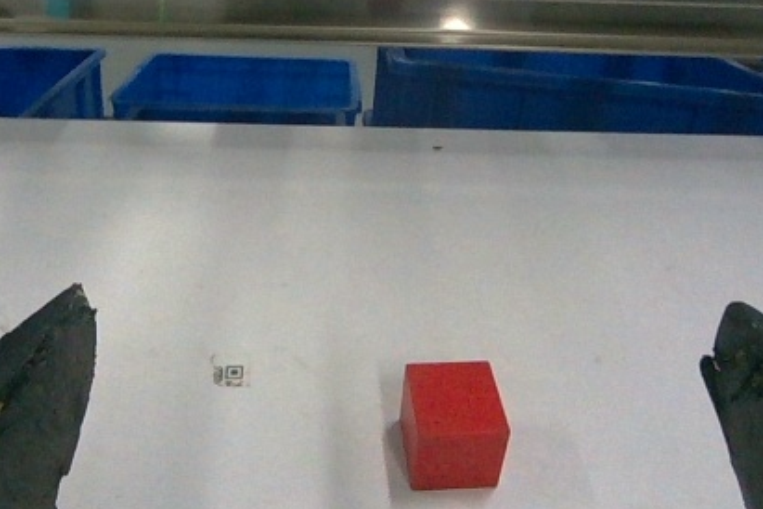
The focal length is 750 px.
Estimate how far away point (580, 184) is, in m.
0.495
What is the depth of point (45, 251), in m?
0.419
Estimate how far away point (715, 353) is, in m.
0.099
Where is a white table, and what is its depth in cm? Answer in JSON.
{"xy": [617, 229], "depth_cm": 45.5}
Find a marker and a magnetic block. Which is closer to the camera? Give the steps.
Marker: at (227, 376), depth ≈ 34.6 cm
Magnetic block: at (452, 424), depth ≈ 28.3 cm
Compare the depths: 28.3 < 34.6
Closer to the camera: magnetic block
